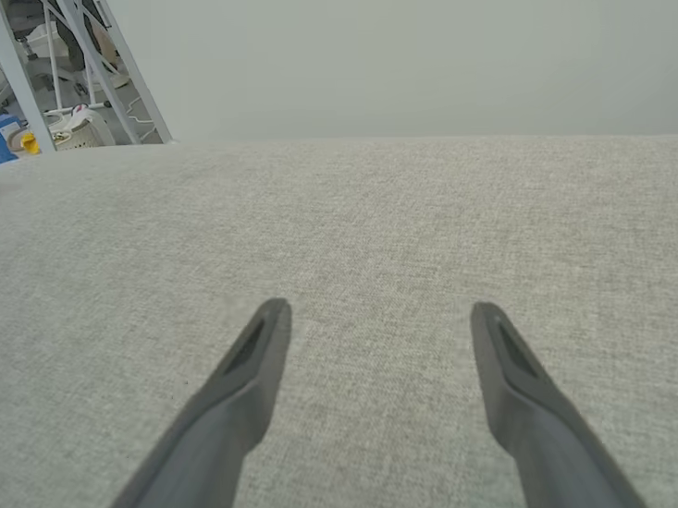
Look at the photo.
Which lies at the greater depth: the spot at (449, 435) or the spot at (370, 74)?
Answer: The spot at (370, 74) is the farther one.
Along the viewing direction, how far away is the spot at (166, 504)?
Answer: Approximately 6.1 centimetres.
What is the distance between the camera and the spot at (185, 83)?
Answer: Its depth is about 62.4 centimetres.
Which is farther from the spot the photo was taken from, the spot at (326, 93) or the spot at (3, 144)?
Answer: The spot at (3, 144).
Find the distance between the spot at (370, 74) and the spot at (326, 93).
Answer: Looks like 6.4 centimetres.
